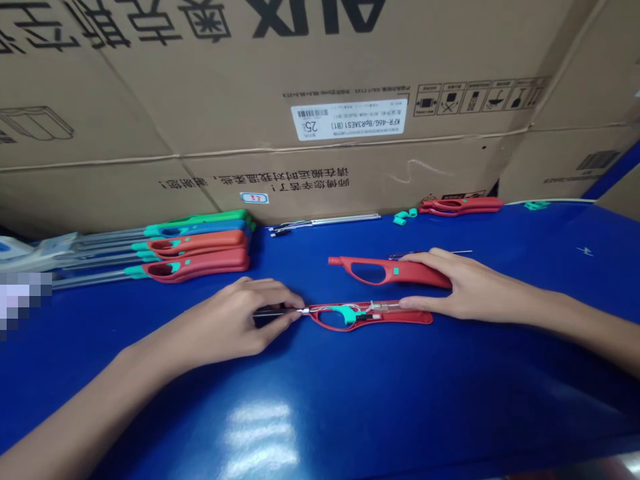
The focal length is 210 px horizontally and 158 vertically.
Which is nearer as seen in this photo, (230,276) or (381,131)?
(381,131)

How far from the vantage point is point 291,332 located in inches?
9.07

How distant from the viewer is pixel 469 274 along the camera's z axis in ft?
0.610

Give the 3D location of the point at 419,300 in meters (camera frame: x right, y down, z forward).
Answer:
(0.106, 0.085, 0.213)

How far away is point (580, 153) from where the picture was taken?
1.043 ft

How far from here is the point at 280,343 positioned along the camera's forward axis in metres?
0.222

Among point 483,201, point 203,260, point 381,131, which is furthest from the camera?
point 483,201

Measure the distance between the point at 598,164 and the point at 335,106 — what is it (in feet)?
1.669

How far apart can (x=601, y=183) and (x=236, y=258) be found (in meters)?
0.709

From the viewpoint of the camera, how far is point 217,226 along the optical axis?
367 millimetres

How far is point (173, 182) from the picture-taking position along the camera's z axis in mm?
364

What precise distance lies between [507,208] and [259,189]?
0.487 meters

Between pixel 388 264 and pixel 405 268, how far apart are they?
20mm

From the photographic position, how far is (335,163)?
32.8cm

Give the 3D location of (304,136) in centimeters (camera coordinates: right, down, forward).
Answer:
(-1.8, -18.3, 29.3)

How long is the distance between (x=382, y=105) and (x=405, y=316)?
335mm

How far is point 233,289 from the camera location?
0.688ft

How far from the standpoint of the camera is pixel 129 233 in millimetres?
386

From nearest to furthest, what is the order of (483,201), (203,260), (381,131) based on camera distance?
(381,131)
(203,260)
(483,201)

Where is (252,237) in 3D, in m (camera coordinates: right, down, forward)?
(-0.113, -0.007, 0.391)

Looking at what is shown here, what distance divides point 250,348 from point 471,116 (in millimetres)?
433

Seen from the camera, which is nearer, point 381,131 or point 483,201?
point 381,131

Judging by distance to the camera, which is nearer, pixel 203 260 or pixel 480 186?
pixel 203 260
